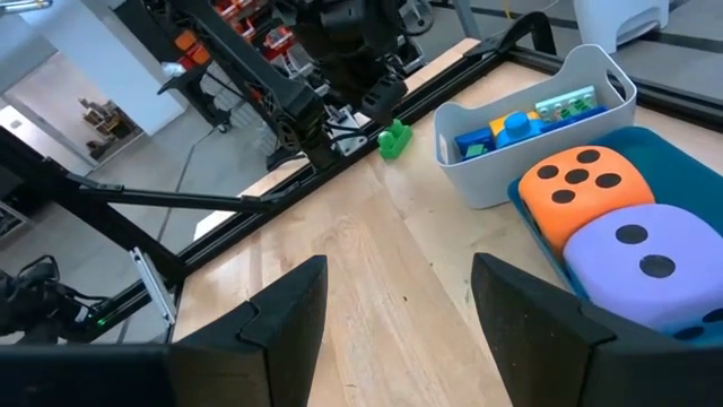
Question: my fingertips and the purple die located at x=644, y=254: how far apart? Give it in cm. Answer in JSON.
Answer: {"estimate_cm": 20}

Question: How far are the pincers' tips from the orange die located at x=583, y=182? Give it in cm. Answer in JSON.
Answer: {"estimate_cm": 24}

